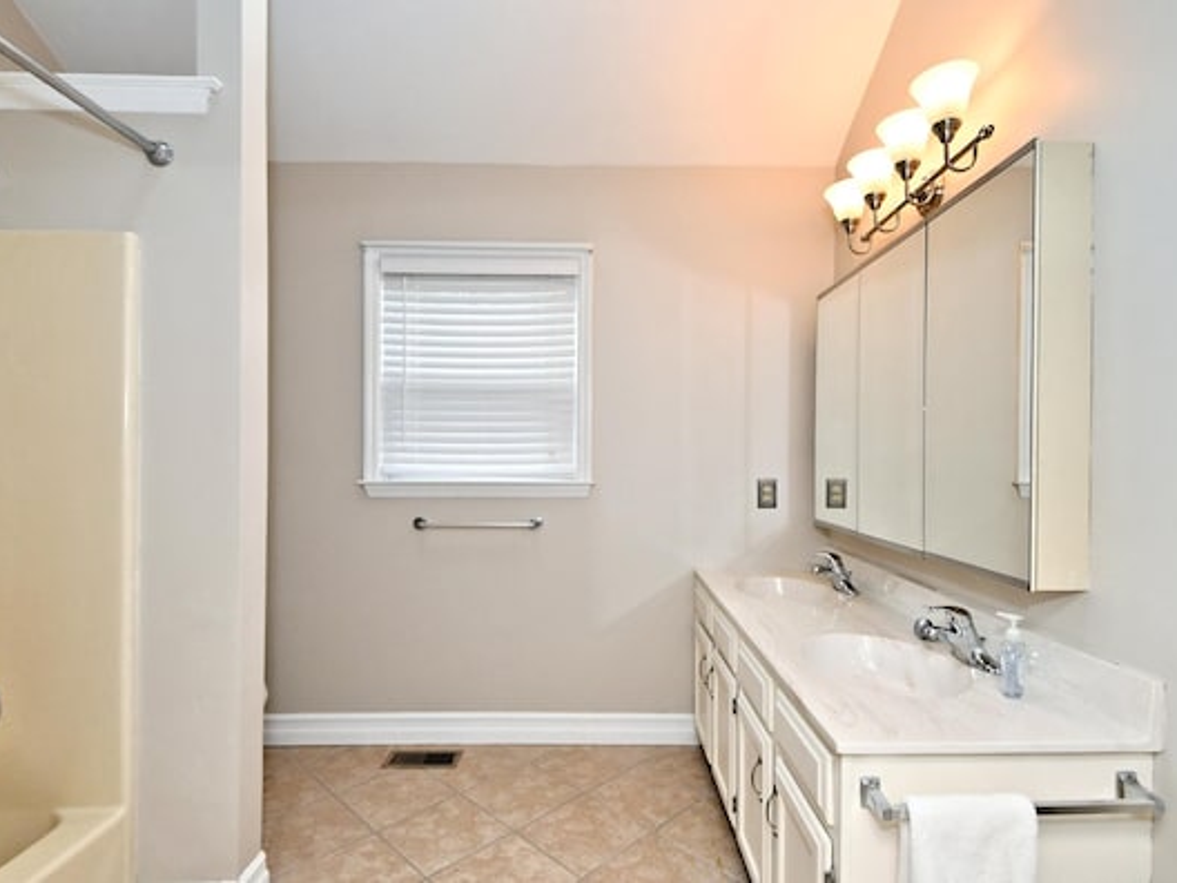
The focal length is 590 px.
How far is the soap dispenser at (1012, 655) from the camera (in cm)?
131.6
